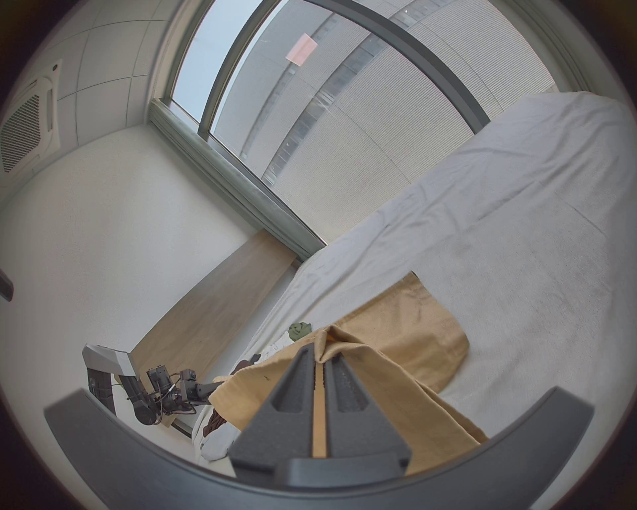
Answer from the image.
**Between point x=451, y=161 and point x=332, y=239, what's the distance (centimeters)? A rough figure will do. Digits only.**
101

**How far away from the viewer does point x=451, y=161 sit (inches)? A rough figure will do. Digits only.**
23

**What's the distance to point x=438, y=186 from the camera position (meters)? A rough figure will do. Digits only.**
0.53

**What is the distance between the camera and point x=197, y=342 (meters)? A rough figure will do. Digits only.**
0.78

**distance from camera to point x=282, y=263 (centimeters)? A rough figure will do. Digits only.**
140

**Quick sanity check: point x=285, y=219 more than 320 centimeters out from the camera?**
Nope.

